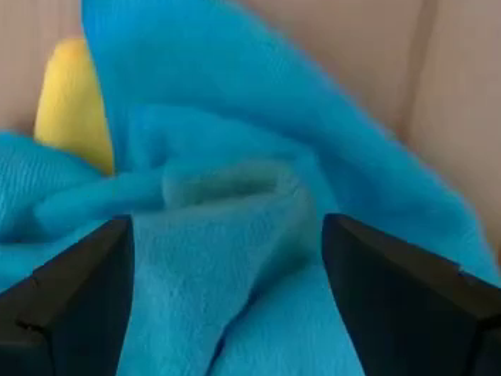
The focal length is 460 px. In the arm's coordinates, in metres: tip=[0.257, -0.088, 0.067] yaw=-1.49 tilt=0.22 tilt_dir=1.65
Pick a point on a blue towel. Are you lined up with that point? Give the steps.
Blue towel: pixel (251, 151)
Where the gripper would land: (243, 178)
Gap right in the image ≈ 0.001 m
Gap up in the image ≈ 0.004 m
Image right, in the arm's axes = (cos(yaw), sin(yaw)) = (cos(-1.49), sin(-1.49)) = (0.081, -0.997)
Image up, in the arm's axes = (-sin(yaw), cos(yaw)) = (0.997, 0.081)
Move = gap right × image right + gap up × image up = 0.001 × (0.081, -0.997) + 0.004 × (0.997, 0.081) = (0.004, -0.001) m
Goal = tip + move = (0.257, -0.088) + (0.004, -0.001) = (0.261, -0.089) m
Length of the move = √(0.004² + (-0.001)²) = 0.004 m
Lined up (within 0.02 m)? 0.004 < 0.02, so yes
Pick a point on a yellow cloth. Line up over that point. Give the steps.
Yellow cloth: pixel (71, 126)
Where the gripper would land: (243, 178)
Gap right in the image ≈ -0.070 m
Gap up in the image ≈ 0.006 m
Image right, in the arm's axes = (cos(yaw), sin(yaw)) = (cos(-1.49), sin(-1.49)) = (0.081, -0.997)
Image up, in the arm's axes = (-sin(yaw), cos(yaw)) = (0.997, 0.081)
Move = gap right × image right + gap up × image up = -0.070 × (0.081, -0.997) + 0.006 × (0.997, 0.081) = (0.000, 0.070) m
Goal = tip + move = (0.257, -0.088) + (0.000, 0.070) = (0.257, -0.018) m
Length of the move = √(0.000² + 0.070²) = 0.070 m
Lined up already (within 0.02 m)? 0.070 ≥ 0.02, so no
